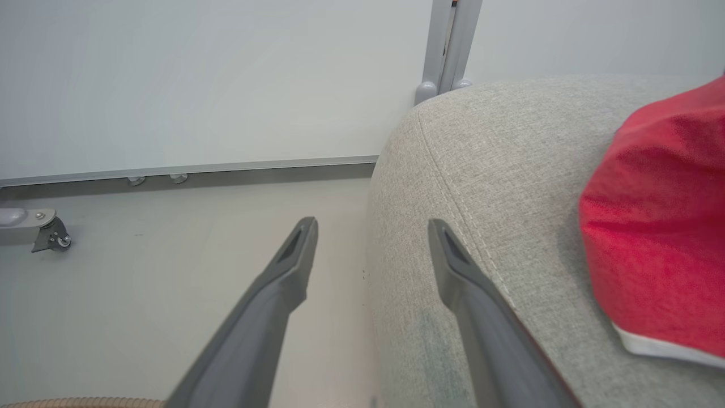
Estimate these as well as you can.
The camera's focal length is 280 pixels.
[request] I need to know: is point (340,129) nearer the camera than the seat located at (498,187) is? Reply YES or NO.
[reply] NO
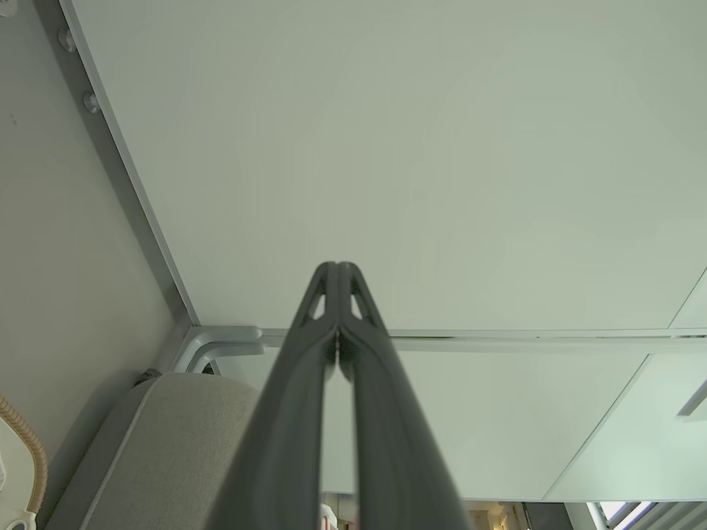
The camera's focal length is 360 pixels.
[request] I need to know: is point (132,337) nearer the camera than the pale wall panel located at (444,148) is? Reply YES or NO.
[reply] NO
